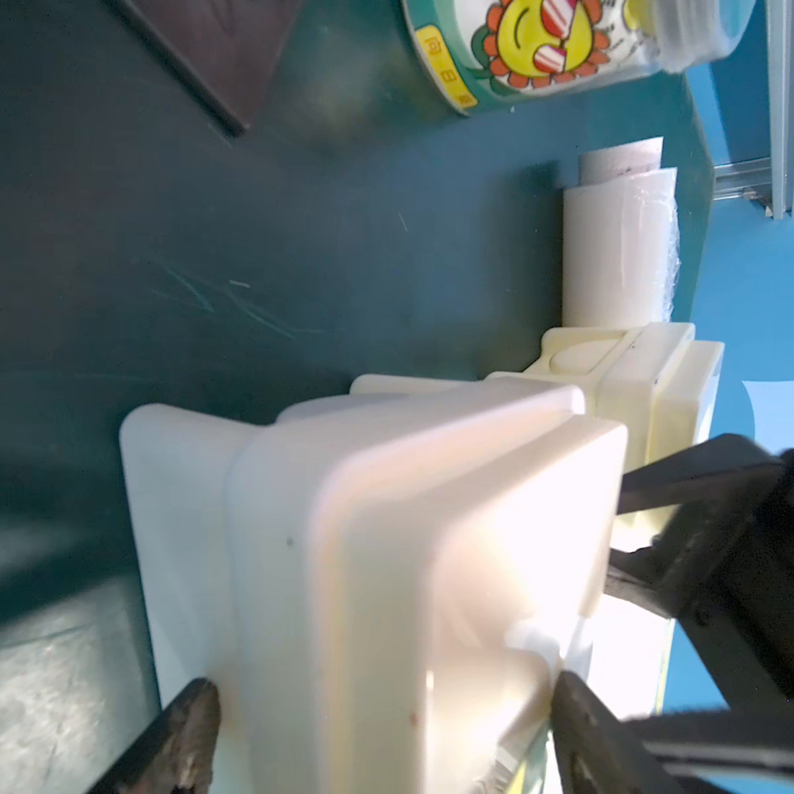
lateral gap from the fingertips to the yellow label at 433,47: right 1.6 centimetres
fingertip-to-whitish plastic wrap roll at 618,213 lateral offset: right 11.4 centimetres
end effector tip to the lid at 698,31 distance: 16.3 centimetres
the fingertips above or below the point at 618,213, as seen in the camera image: below
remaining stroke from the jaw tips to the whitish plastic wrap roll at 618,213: 17.4 centimetres
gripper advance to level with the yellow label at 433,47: 11.4 centimetres
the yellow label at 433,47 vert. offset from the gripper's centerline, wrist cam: up 12.5 centimetres
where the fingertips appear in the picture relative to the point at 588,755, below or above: above
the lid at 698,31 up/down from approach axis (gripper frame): up 12.0 centimetres
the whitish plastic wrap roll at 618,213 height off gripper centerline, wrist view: up 7.7 centimetres
